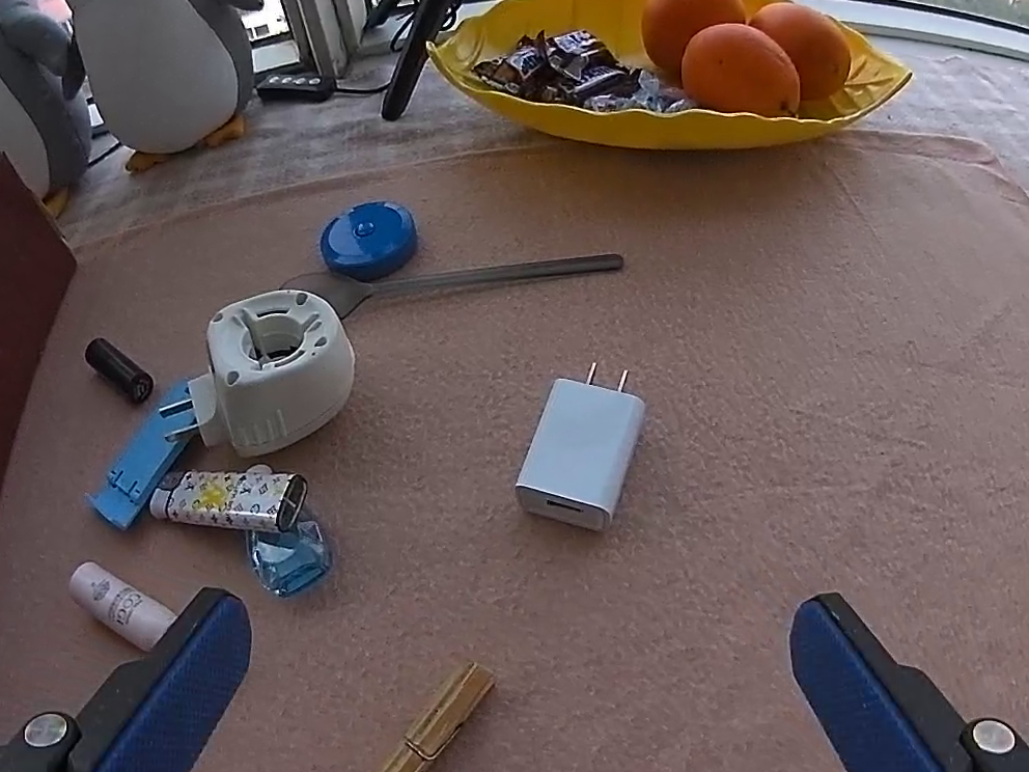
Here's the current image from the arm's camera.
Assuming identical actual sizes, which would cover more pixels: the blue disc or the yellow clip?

The yellow clip

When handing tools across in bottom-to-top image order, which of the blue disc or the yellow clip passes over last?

The blue disc

